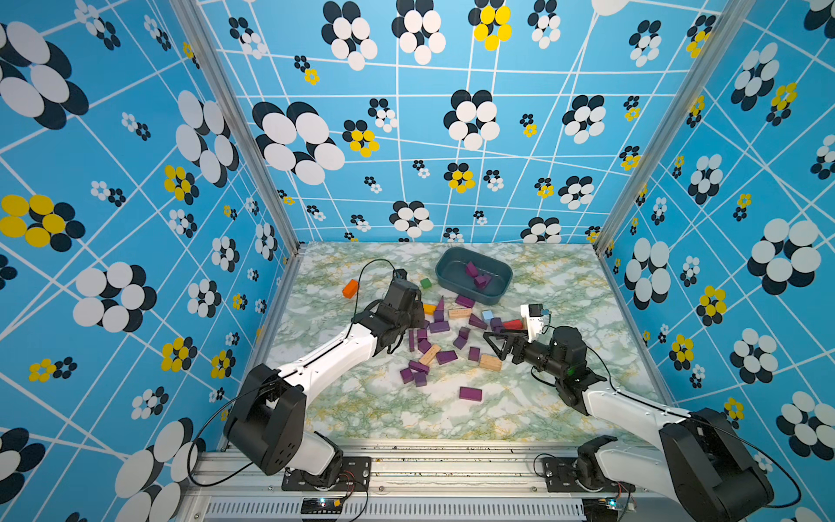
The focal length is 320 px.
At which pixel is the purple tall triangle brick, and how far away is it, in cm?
(439, 318), 100.8 cm
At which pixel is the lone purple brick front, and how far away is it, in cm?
(474, 394), 86.9 cm
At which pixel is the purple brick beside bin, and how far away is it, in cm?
(462, 301), 106.3 cm
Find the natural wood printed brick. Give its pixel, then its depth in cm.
(455, 313), 102.5 cm
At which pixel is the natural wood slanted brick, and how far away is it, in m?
(426, 360), 0.926 m
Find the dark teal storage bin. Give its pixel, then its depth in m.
(501, 272), 1.103 m
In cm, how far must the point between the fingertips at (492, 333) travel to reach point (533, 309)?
13.5
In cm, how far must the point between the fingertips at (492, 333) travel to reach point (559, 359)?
19.3
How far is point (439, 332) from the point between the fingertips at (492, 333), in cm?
21.1
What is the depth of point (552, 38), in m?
0.760
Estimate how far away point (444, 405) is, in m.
0.858
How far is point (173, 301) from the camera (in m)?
0.698
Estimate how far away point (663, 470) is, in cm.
48.6
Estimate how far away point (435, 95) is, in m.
0.859
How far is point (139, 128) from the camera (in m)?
0.606
